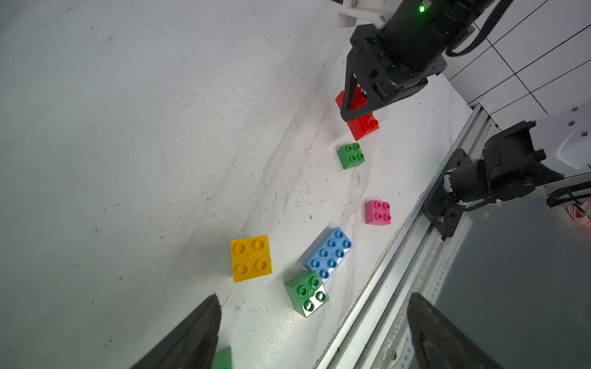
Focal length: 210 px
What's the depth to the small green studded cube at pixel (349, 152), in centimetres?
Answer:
31.6 centimetres
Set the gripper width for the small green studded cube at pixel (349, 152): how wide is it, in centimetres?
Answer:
3.5 centimetres
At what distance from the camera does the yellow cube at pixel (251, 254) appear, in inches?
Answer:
6.8 inches
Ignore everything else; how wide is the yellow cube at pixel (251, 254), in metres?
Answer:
0.031 metres
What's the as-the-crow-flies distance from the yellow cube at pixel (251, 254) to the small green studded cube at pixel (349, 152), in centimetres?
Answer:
20.8 centimetres
